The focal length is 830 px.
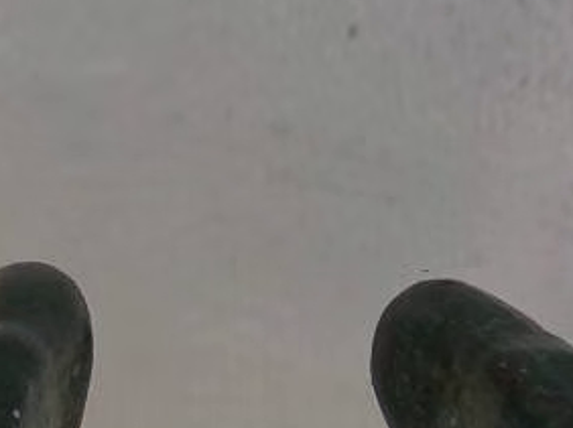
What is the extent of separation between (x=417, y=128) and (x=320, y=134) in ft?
0.077

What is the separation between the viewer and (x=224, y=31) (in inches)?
7.53

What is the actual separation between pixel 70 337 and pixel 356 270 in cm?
14.6

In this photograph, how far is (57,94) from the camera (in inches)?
7.68

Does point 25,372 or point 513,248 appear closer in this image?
point 25,372

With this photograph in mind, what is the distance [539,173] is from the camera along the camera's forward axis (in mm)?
216

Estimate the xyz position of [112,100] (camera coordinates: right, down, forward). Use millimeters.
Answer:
(-42, -27, 197)

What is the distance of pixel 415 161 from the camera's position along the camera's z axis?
0.212m

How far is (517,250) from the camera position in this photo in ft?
0.745

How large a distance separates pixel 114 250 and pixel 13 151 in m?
0.038

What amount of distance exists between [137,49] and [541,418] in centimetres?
14.3

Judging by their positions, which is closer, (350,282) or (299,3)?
(299,3)

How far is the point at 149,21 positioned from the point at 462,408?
0.431 ft

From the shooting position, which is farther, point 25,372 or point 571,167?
point 571,167

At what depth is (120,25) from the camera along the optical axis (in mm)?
188

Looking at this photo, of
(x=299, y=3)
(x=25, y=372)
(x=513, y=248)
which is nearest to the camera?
(x=25, y=372)

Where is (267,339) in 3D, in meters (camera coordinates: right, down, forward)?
(-0.006, 0.036, 0.236)

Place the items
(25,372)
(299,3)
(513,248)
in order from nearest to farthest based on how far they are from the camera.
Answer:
(25,372) → (299,3) → (513,248)

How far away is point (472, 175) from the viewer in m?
0.215

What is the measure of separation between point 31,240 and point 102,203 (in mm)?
23

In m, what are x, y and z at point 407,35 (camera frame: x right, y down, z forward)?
(0.027, -0.041, 0.196)

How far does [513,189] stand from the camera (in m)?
0.218

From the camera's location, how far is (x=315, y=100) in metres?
0.202
